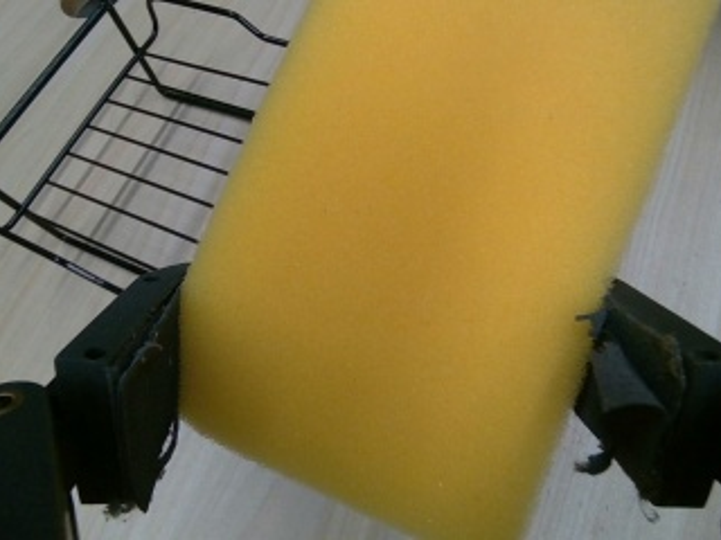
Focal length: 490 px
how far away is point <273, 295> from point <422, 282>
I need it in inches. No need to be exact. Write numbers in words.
one inch

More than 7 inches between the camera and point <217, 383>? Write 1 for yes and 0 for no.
0

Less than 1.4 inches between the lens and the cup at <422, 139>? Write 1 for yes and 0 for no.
not in view

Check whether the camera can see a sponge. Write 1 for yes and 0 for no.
1

